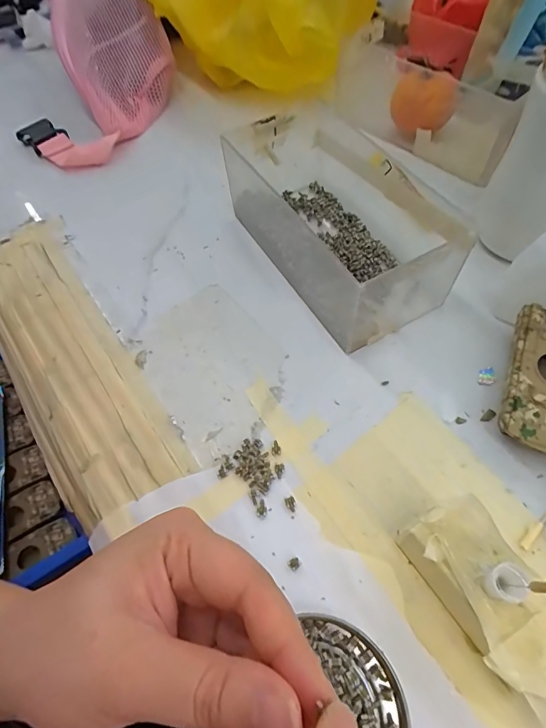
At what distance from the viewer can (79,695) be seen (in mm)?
133

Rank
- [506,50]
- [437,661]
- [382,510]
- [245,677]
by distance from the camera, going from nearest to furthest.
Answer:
[245,677], [437,661], [382,510], [506,50]

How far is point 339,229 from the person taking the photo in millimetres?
355

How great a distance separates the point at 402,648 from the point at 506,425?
128 millimetres

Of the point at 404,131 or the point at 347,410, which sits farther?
the point at 404,131

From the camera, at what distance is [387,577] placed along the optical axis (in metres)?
0.222

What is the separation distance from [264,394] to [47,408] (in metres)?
0.141

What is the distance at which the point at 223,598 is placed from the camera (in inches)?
5.88

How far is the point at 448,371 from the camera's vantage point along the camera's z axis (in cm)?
28.7

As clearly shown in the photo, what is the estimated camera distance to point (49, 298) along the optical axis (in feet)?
1.067

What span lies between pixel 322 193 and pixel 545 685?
0.349 m

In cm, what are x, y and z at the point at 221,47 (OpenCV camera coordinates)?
(-5.2, -31.7, 43.4)

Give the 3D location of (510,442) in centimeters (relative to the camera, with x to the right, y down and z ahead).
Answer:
(14.2, 4.7, 25.8)

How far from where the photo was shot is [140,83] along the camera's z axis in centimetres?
45.0

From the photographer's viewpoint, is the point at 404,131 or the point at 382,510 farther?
the point at 404,131

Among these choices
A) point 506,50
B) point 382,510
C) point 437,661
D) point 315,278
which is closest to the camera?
point 437,661

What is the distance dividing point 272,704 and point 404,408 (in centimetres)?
18.5

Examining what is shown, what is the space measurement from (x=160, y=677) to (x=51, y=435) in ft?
0.608

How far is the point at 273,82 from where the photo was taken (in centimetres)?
46.6

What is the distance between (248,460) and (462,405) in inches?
5.46

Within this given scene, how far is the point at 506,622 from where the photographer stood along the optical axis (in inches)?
7.17

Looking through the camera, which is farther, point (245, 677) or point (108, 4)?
point (108, 4)

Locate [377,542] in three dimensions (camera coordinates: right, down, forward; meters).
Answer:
(0.056, 0.096, 0.232)
